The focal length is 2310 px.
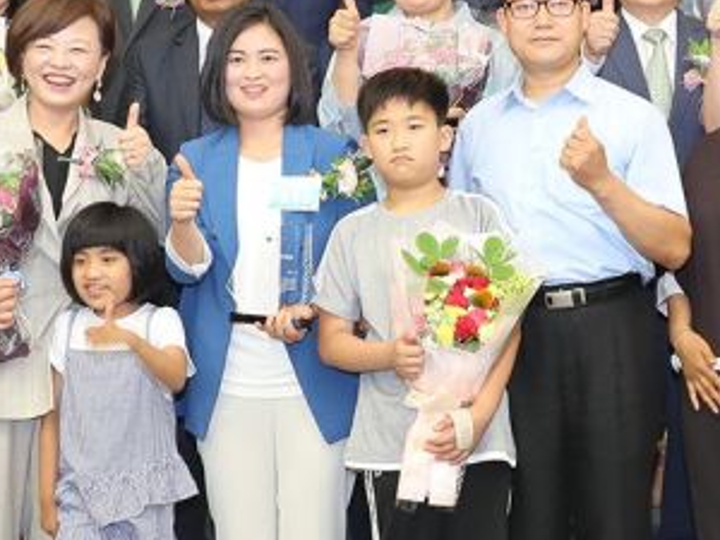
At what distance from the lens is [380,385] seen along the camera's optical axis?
473cm

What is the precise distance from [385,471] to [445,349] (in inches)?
12.2

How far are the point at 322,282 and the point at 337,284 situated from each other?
4 cm

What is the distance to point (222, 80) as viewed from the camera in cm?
489

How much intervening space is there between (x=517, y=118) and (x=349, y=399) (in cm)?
69

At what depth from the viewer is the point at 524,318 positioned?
4742mm

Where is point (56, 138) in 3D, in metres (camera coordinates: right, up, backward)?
(-0.65, 0.28, -5.00)

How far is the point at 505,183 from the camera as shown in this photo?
15.7ft

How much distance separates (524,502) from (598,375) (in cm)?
31

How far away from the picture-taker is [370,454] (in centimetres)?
470

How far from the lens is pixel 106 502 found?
4844 millimetres

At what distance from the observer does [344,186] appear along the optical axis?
4788mm

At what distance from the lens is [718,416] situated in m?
4.74

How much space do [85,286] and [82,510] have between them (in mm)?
469

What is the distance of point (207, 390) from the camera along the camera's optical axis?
490cm

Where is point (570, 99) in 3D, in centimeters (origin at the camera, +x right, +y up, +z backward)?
(44, 35, -478)

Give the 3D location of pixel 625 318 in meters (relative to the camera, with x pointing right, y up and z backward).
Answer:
(0.54, -0.10, -4.70)

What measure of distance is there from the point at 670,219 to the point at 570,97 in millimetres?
364
